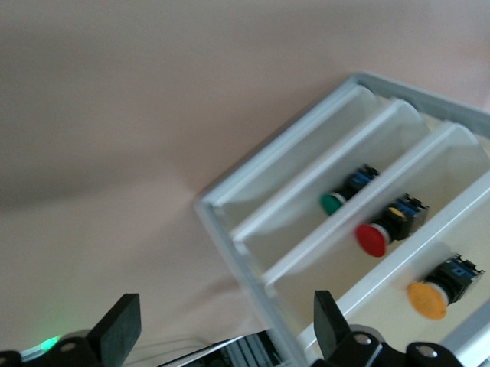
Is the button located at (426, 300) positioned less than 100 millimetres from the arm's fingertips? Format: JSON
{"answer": false}
